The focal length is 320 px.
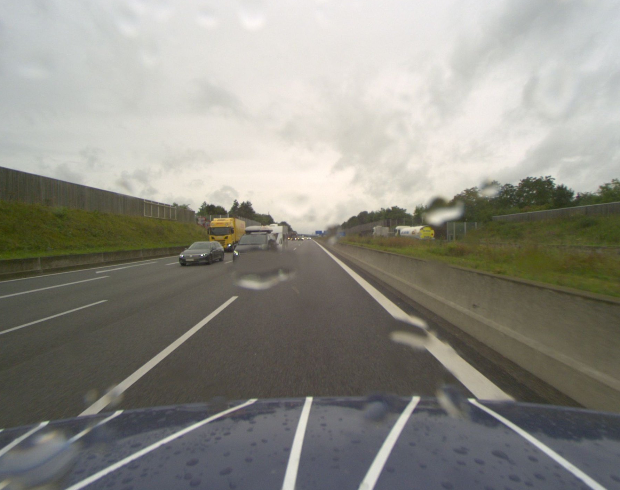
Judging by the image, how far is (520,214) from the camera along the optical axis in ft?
163

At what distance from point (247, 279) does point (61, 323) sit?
6.48 m

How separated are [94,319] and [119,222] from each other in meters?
31.0

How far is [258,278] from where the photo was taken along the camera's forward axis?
13.0m

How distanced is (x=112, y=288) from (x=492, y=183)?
78097 mm

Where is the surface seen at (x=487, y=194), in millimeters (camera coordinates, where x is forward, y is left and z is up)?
(74127, -41720, 11867)

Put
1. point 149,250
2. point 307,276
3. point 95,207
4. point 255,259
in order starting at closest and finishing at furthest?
1. point 307,276
2. point 255,259
3. point 149,250
4. point 95,207

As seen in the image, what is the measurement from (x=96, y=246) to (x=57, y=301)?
1848 cm

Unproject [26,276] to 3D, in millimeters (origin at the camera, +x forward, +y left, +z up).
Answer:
(15489, 13861, -1521)

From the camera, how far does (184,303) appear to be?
834 centimetres

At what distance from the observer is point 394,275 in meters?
9.10

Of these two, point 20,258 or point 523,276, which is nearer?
point 523,276

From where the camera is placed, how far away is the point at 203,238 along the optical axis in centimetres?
5083

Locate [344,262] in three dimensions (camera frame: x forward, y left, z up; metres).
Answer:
(18.76, -2.05, -1.02)

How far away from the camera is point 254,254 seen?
1632cm

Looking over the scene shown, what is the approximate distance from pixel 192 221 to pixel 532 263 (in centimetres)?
6111

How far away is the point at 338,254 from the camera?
25.8m

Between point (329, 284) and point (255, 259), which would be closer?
point (329, 284)

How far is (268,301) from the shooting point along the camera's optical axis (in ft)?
27.3

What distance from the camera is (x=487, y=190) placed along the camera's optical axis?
242 ft

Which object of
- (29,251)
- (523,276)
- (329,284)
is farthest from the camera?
(29,251)

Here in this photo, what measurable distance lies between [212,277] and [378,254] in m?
7.06

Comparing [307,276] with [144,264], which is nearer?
[307,276]
